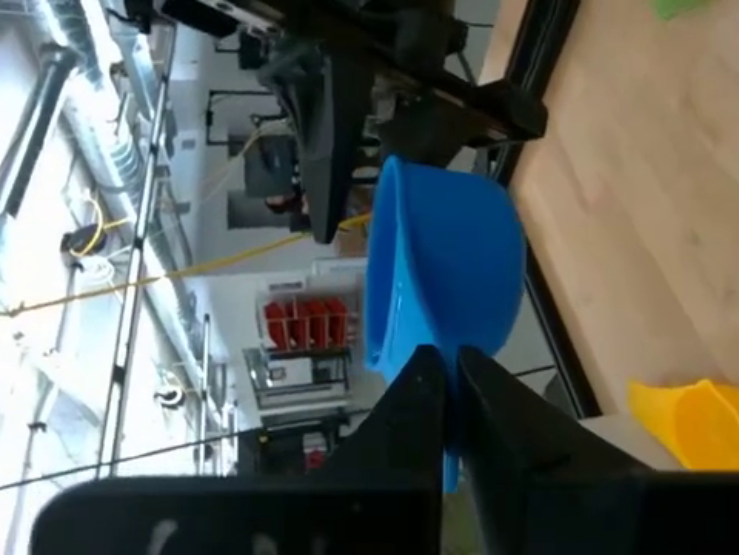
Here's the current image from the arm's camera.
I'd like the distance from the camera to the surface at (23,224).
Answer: About 342.4 cm
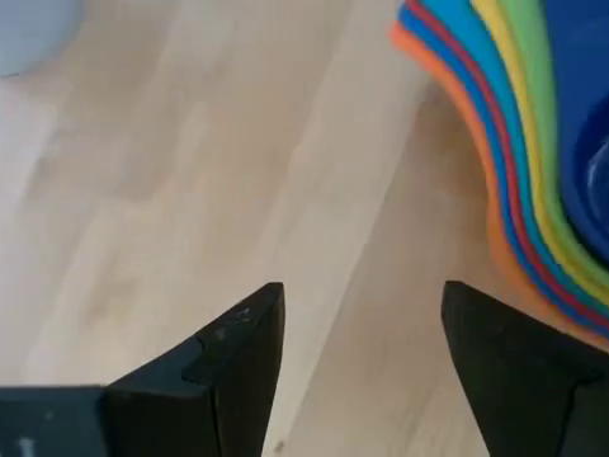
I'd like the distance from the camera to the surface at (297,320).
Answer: About 17.9 cm
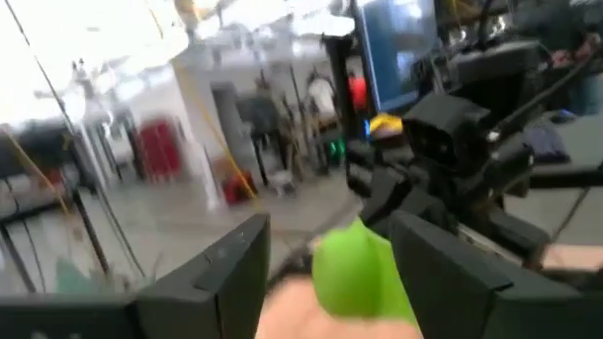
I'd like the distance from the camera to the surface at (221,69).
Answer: About 418.1 cm
